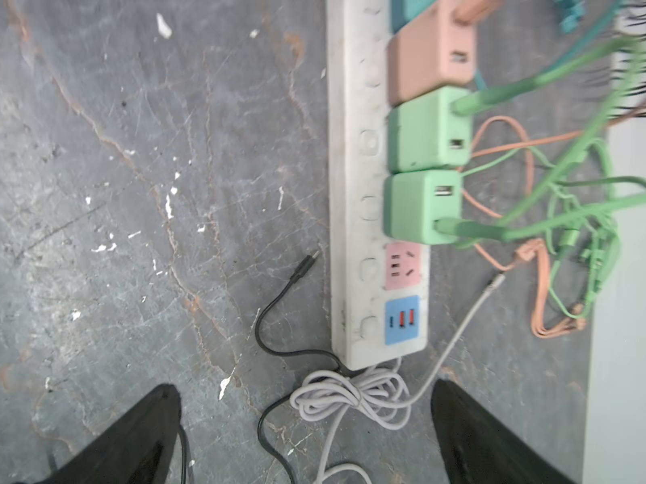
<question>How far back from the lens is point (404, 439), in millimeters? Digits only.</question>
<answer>284</answer>
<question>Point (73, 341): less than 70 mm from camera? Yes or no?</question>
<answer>No.</answer>
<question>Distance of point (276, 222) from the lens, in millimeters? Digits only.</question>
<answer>198</answer>
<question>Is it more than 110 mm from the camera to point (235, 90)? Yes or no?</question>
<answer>Yes.</answer>
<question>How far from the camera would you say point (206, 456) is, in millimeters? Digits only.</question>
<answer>195</answer>
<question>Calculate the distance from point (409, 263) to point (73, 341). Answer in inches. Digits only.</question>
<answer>9.1</answer>
